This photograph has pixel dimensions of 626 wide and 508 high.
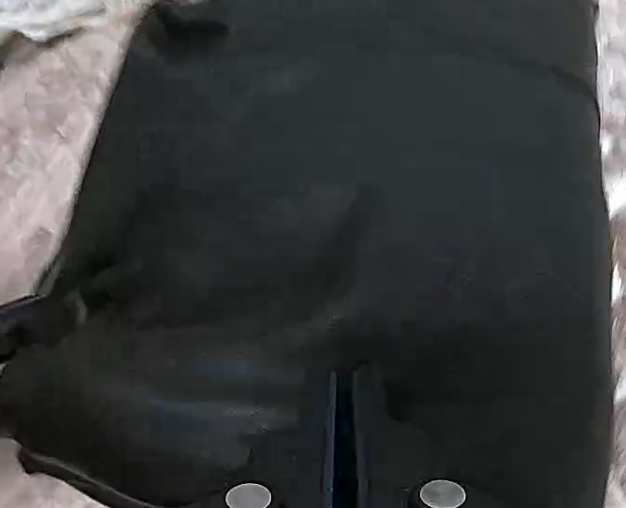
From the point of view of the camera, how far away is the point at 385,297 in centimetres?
15.0

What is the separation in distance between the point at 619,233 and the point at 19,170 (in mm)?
424

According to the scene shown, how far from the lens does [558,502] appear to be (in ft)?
0.372

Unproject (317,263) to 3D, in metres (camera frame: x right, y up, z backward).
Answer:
(0.001, -0.003, -0.164)

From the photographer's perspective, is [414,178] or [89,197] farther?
[89,197]

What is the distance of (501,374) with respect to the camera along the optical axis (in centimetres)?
13.3

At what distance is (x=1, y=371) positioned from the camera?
19.0cm

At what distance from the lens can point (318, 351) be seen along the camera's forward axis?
14.6 centimetres

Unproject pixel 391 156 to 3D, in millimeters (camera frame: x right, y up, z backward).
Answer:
(25, 31, -180)

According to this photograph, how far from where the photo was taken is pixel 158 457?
15.5 cm

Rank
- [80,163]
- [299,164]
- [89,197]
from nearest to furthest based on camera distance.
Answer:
1. [299,164]
2. [89,197]
3. [80,163]

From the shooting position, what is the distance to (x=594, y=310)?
14.1 cm

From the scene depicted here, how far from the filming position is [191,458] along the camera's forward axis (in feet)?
0.493

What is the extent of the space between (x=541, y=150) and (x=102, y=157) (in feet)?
0.604

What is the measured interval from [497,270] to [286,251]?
6.2cm

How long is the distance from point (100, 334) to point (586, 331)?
156 millimetres

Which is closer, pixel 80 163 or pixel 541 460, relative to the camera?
pixel 541 460

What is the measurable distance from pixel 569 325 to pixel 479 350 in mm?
26

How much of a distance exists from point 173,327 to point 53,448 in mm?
59

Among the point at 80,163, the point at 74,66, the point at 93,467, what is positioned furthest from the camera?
the point at 74,66

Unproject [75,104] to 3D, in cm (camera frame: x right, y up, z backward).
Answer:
(-21.2, 13.1, -46.2)

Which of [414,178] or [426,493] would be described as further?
[414,178]

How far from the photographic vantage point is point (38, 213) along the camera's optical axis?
355 millimetres
